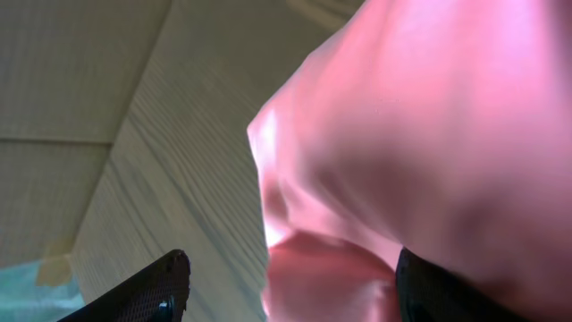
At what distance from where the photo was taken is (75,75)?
29.8cm

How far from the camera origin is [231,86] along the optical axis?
0.783ft

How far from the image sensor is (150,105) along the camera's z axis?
30.6cm

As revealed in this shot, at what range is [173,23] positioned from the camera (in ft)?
0.94

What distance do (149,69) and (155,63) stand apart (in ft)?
0.04

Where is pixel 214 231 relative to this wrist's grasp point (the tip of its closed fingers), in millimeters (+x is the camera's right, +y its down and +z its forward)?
(-62, 26, 153)

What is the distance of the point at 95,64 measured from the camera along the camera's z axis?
0.992ft

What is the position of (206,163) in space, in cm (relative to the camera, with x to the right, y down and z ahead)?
(-7.3, 0.2, 25.5)

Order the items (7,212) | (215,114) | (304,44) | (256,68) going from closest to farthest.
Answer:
(304,44) → (256,68) → (215,114) → (7,212)

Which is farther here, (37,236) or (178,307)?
(37,236)

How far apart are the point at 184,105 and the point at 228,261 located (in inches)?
5.85

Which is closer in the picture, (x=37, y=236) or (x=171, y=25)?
(x=171, y=25)

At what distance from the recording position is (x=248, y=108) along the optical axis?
0.750 feet

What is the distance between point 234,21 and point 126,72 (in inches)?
6.33

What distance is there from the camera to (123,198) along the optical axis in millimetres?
337

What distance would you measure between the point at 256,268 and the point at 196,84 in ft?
0.56

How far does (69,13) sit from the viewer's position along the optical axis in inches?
10.42

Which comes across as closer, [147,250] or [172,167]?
[172,167]

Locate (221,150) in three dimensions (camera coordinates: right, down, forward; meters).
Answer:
(-0.057, -0.009, 0.245)

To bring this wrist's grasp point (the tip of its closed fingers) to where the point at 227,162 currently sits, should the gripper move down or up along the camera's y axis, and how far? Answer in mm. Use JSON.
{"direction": "up", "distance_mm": 33}

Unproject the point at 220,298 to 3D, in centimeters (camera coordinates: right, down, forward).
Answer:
(-5.8, 11.5, 24.3)

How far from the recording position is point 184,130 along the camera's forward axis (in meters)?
0.27

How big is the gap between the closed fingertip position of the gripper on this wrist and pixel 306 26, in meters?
0.16

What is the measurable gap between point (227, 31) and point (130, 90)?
0.16 m

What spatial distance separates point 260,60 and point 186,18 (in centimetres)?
11.0

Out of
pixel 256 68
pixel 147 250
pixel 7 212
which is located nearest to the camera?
pixel 256 68

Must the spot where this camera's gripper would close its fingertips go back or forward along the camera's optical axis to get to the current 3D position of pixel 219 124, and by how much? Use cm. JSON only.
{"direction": "forward", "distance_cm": 15.1}
